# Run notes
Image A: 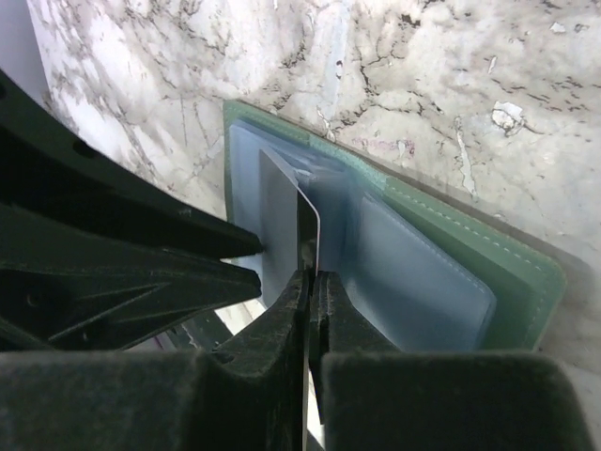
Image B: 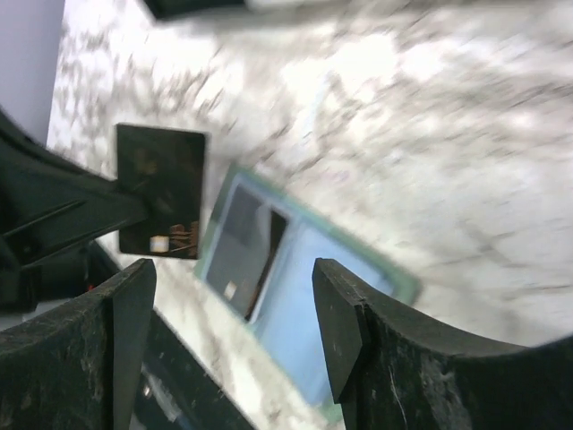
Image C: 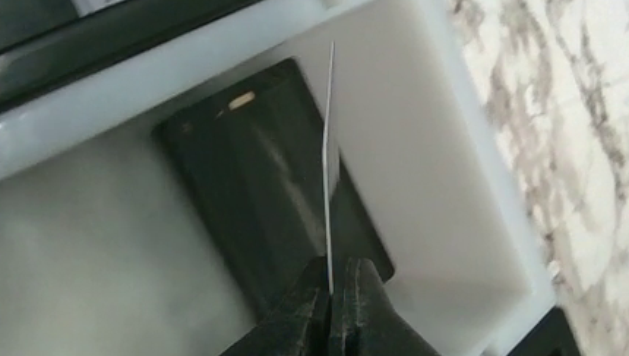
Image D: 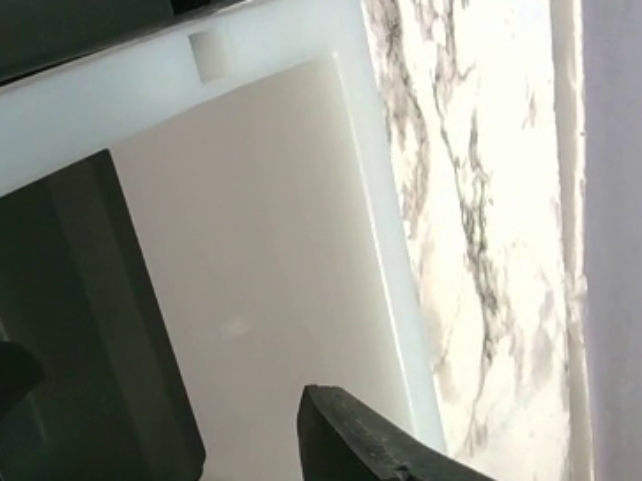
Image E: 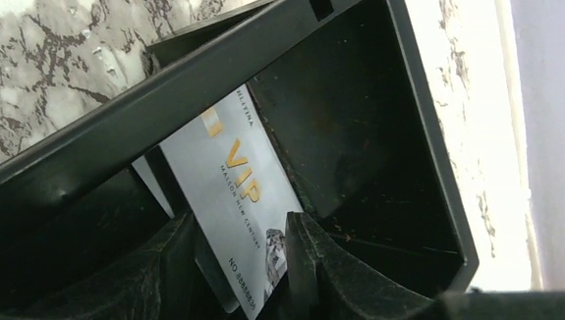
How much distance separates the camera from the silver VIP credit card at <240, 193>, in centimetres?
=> 17.0
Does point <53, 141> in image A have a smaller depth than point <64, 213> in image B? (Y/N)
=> Y
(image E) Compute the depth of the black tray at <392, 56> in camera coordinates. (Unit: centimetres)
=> 12.3
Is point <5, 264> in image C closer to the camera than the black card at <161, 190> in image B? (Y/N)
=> Y
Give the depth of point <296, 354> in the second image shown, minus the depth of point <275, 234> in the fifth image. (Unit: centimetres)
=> 5.8
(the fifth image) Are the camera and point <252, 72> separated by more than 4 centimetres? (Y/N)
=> Y
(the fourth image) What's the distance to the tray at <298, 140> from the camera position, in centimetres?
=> 13.2
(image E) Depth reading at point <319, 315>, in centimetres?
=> 8.5
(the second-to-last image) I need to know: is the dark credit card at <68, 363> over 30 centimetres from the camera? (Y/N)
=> N
